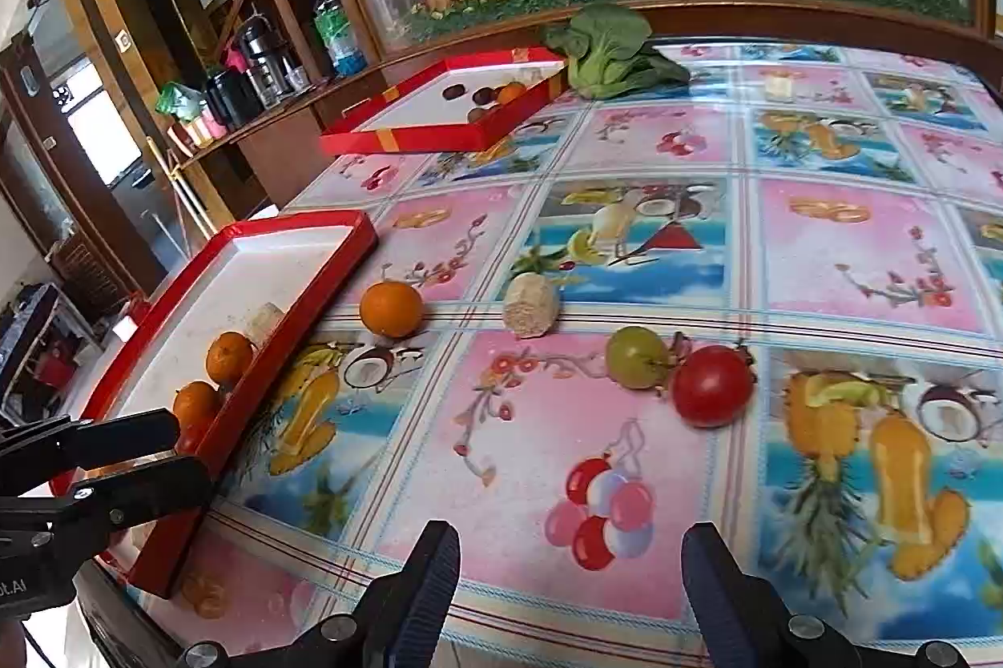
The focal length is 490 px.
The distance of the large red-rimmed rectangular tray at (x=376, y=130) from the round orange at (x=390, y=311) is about 32 cm.
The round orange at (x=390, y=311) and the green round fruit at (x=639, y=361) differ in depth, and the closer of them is the green round fruit.
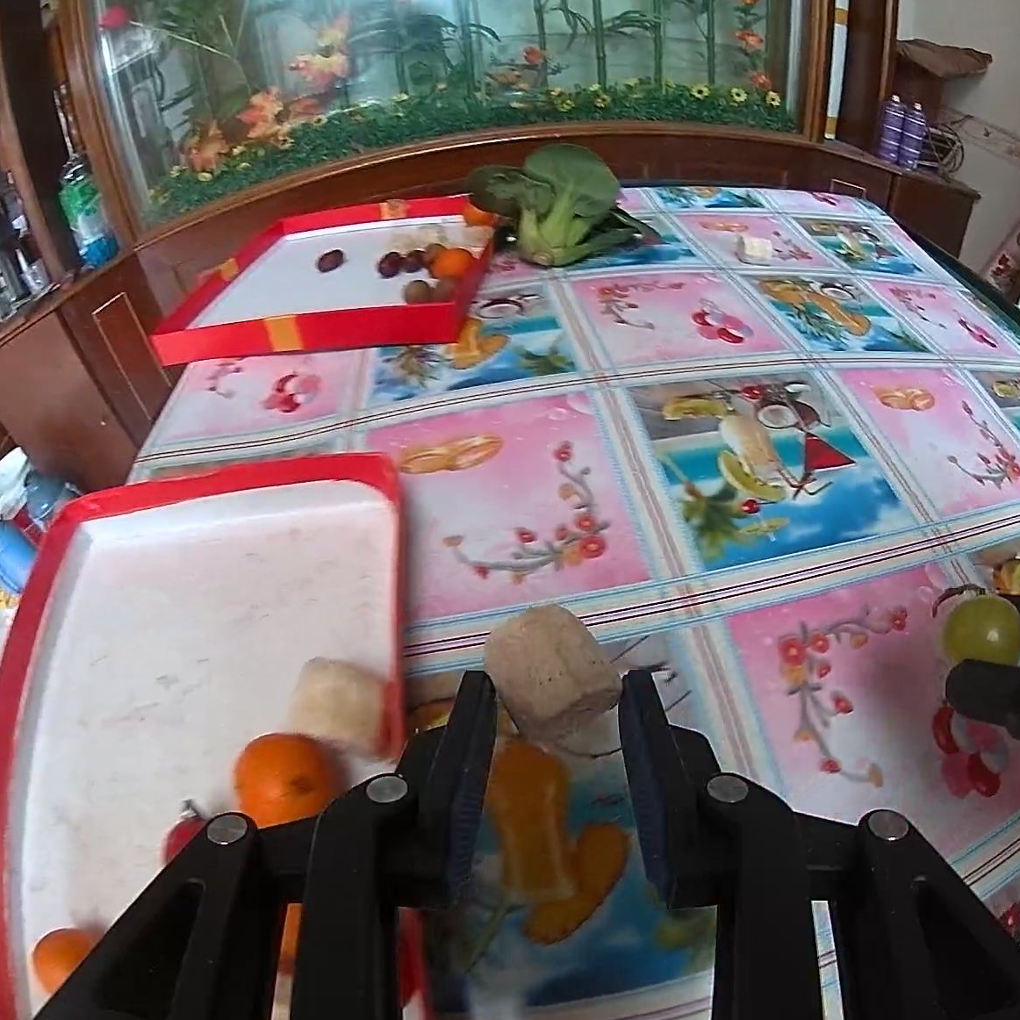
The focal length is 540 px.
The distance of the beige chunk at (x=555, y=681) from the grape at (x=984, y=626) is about 12 cm.
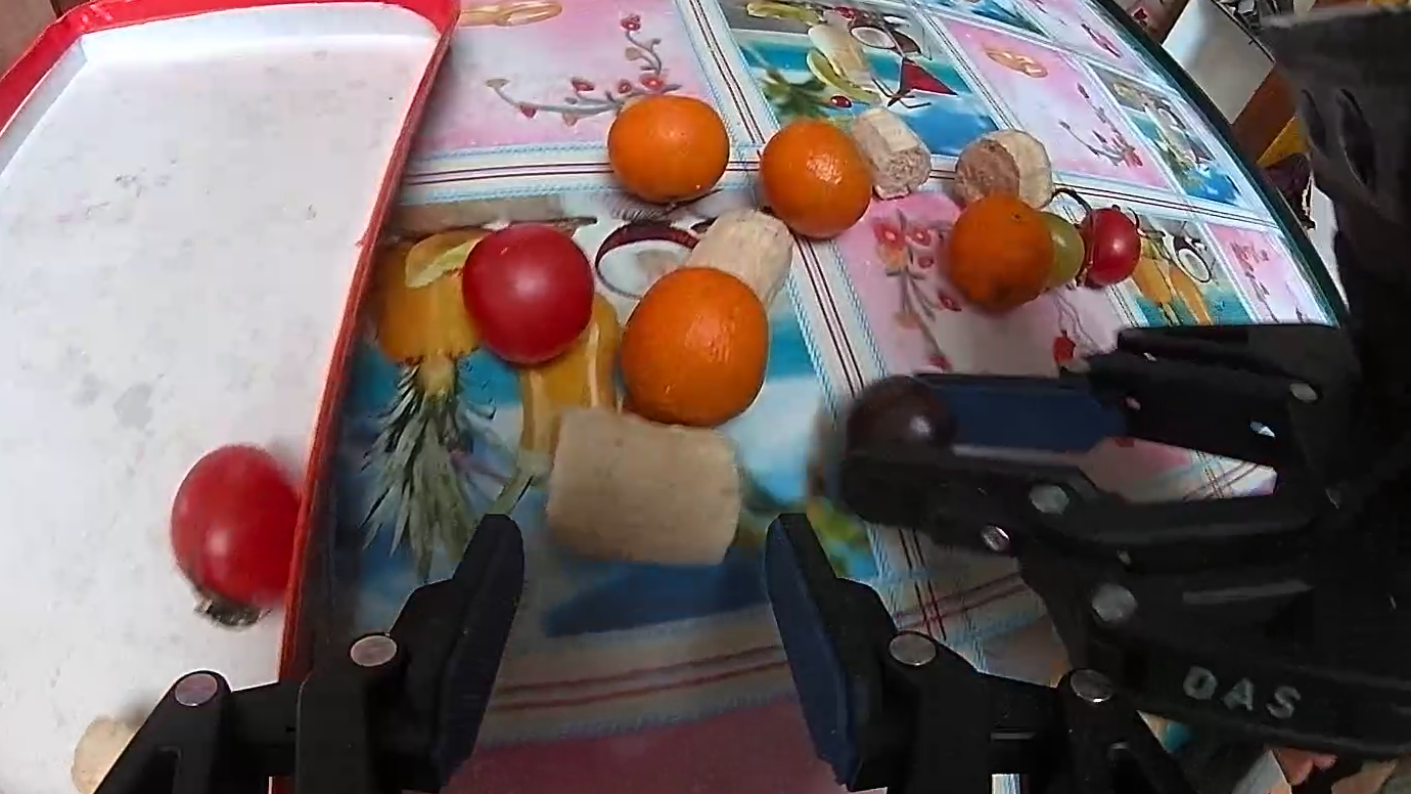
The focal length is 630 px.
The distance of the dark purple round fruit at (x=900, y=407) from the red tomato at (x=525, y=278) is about 9 cm.
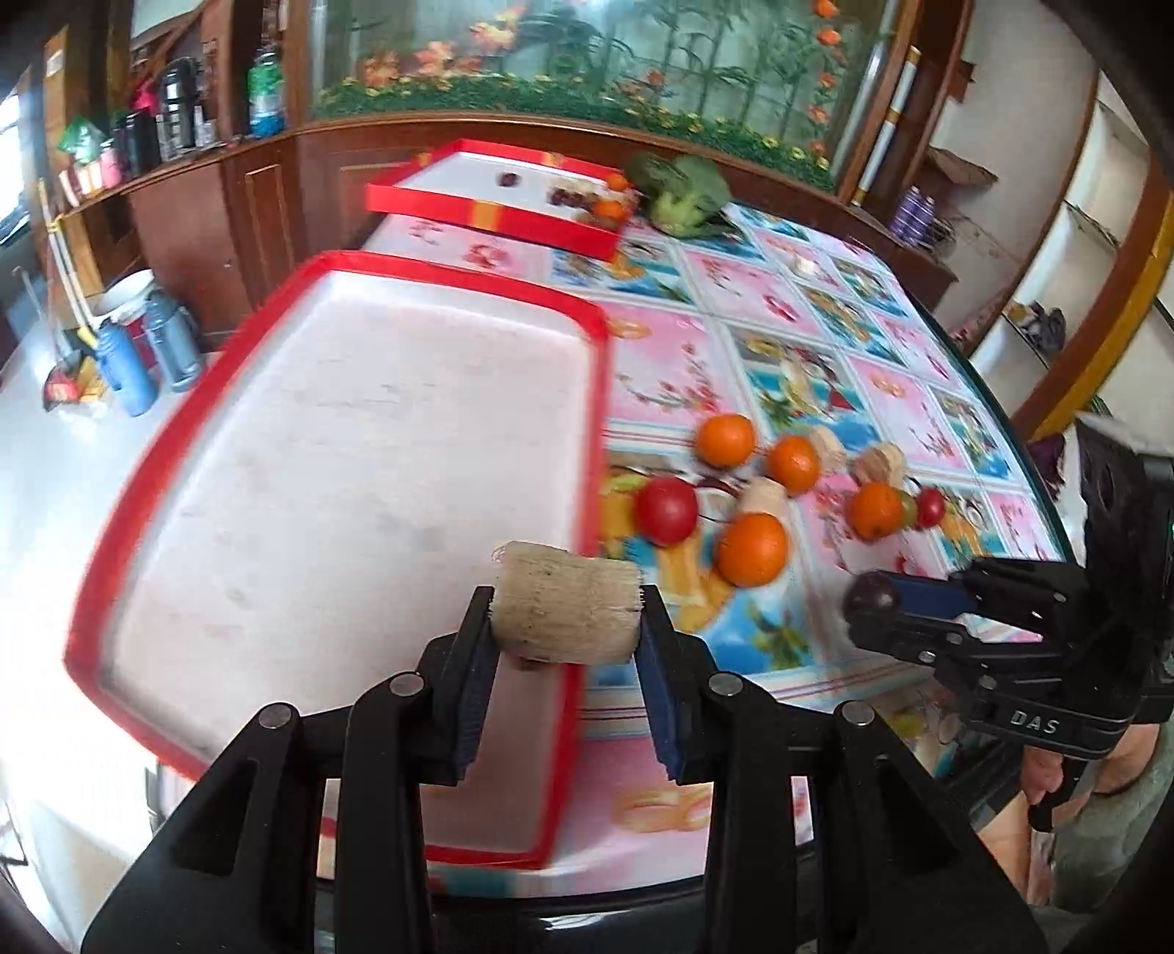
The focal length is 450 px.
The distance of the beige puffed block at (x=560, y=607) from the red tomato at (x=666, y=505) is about 11 cm.
